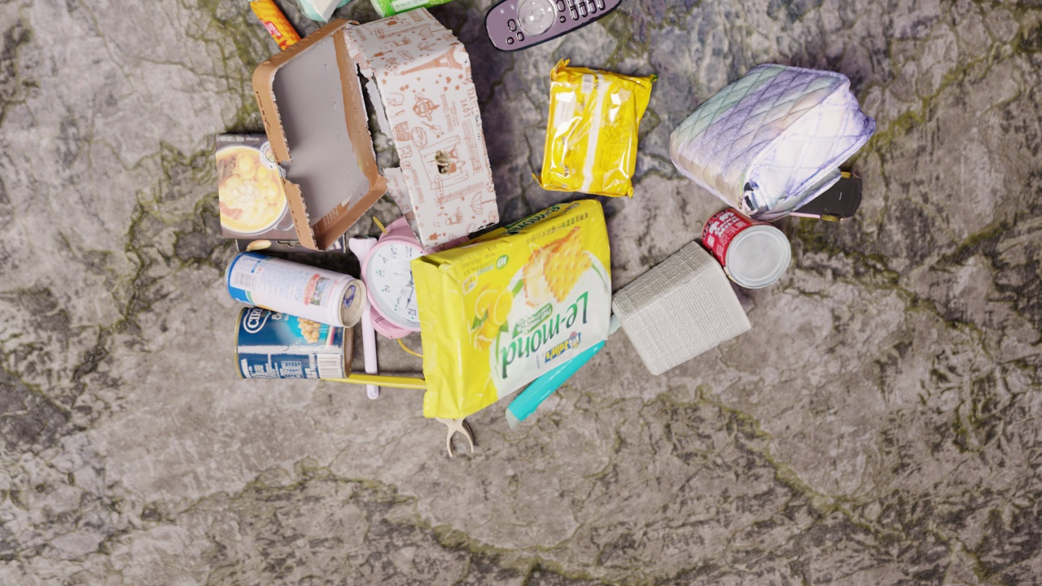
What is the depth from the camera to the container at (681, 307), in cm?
79.1
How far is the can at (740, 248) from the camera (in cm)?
77.1
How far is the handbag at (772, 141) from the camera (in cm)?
68.6
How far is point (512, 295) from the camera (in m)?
0.694
